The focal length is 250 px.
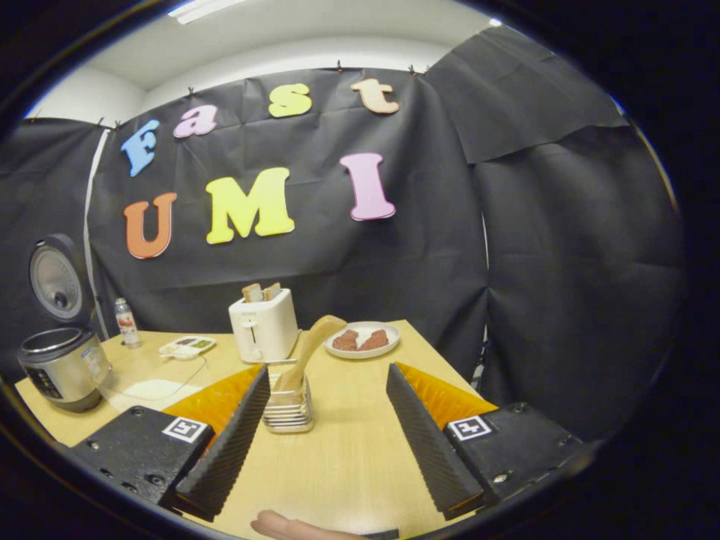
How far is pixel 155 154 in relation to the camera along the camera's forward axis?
2.369 ft

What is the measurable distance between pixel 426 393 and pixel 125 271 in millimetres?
1252

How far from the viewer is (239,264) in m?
0.818

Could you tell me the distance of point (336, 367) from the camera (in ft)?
1.593

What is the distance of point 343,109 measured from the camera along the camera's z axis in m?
0.864

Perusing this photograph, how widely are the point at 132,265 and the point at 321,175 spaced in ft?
3.156

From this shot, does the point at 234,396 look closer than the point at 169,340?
Yes

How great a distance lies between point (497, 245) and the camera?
2.730ft

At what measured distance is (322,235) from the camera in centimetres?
84.6

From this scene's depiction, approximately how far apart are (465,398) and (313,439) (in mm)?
274

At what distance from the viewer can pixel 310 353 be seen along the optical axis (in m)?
0.265

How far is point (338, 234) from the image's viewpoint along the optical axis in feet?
2.776

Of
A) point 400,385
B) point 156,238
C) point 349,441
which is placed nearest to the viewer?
point 400,385

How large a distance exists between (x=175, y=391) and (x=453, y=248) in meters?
1.008

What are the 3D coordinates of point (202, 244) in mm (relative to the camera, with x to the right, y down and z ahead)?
(-613, -121, 791)

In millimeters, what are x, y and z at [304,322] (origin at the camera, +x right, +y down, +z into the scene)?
(-203, 220, 851)

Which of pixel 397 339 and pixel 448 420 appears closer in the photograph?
pixel 448 420

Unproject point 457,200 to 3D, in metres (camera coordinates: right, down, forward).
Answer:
(0.401, -0.315, 0.885)

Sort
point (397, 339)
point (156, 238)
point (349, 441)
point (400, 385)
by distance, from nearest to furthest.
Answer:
1. point (400, 385)
2. point (349, 441)
3. point (397, 339)
4. point (156, 238)

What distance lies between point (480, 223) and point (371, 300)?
0.568m

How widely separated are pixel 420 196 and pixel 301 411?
2.899 ft

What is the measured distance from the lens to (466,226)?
887 mm

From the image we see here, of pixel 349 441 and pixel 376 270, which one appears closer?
pixel 349 441
